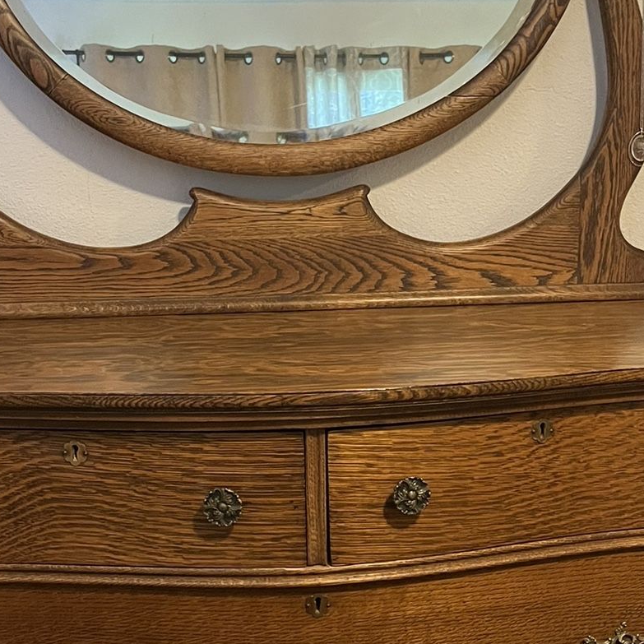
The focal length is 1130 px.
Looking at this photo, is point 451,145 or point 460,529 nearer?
point 460,529

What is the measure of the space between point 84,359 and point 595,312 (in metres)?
0.75

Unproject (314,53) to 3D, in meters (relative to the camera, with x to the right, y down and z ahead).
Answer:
(-0.01, -0.39, 1.68)

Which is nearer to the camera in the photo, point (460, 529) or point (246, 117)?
point (460, 529)

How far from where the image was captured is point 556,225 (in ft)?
5.67

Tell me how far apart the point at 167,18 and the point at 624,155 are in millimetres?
705

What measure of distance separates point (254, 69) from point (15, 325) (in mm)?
503

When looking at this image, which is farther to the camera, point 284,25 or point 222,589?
point 284,25

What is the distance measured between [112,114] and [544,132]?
65 centimetres

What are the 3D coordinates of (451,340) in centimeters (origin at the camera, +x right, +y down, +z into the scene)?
(16, 2, 144)

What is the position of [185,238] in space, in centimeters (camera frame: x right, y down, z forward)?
(-20, -12, 168)

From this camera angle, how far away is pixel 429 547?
48.3 inches

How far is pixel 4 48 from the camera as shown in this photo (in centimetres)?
163

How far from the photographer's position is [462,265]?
1.71 m

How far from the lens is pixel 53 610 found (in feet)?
4.04

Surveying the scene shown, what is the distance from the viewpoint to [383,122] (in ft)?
5.55

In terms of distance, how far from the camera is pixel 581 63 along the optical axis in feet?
5.79

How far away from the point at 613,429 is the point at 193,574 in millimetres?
494

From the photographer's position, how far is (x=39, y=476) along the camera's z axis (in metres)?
1.21

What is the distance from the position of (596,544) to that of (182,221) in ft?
2.54

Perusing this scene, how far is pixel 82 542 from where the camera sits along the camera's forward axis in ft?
3.99
